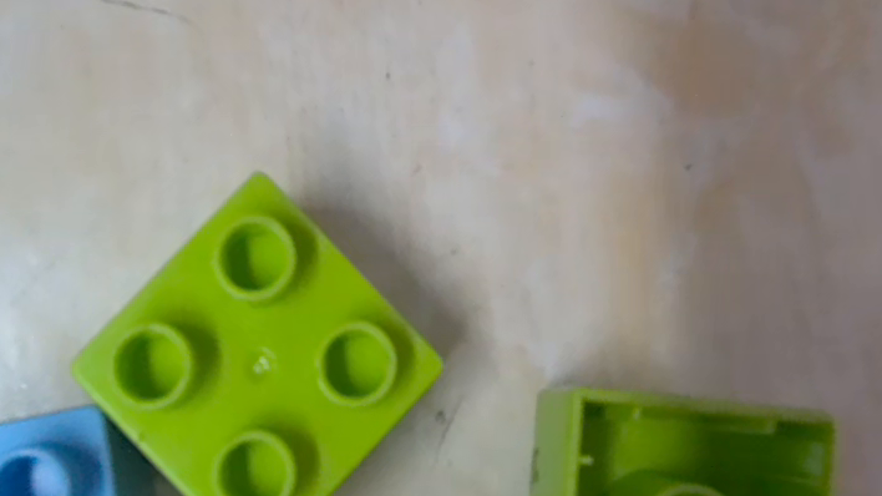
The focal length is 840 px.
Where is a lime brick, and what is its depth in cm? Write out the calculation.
Pixel: (256, 370)
Endpoints: (159, 469), (357, 271)
Size in the image = √((357 - 159)² + (469 - 271)²) = 280 px
Physical size ≈ 3.1 cm
Distance from the camera = focal length × physical size / size in the image = 840 × 3.1 / 280 = 9.3 cm
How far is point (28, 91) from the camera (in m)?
0.12
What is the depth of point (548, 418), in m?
0.11
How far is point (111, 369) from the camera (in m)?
0.09
